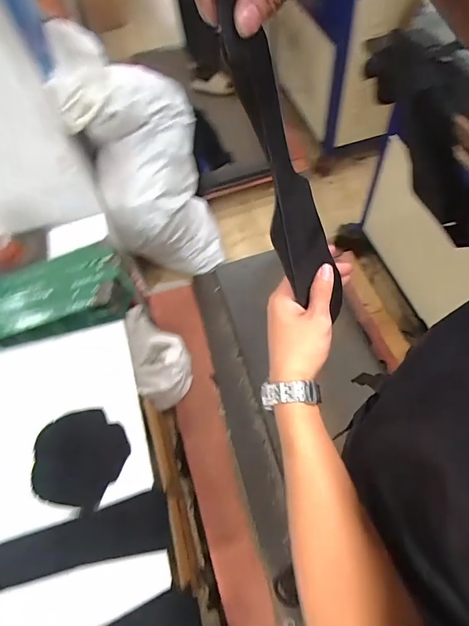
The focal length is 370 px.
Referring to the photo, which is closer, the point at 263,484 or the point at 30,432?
the point at 30,432

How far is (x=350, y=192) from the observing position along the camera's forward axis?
7.597ft

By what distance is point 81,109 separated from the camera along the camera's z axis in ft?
3.790

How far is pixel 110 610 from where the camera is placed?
683 mm

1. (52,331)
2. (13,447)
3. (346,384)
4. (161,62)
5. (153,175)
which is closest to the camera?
(13,447)

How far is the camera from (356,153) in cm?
218.6

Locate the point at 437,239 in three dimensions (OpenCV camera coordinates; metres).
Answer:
(0.619, -0.222, 1.136)

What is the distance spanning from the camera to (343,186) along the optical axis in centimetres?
230.5

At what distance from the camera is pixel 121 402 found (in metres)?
0.878

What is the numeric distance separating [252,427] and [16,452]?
2.766 ft

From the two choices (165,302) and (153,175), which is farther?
(165,302)

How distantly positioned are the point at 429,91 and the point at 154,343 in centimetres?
108.4

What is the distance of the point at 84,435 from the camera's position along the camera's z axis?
33.48 inches

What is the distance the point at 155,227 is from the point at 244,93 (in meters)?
1.293

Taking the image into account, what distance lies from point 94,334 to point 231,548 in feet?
3.069

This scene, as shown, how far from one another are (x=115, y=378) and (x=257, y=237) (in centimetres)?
130.0

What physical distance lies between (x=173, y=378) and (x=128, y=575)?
718mm

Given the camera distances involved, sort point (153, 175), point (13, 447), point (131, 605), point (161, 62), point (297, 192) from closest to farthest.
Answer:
1. point (297, 192)
2. point (131, 605)
3. point (13, 447)
4. point (153, 175)
5. point (161, 62)

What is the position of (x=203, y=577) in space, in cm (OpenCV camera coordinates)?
(-10.9, 93.6, 131.7)

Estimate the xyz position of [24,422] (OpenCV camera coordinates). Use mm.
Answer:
(-487, 254, 871)

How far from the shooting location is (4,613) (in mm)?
685

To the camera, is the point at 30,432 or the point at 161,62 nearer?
the point at 30,432

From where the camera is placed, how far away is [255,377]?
153.7 centimetres
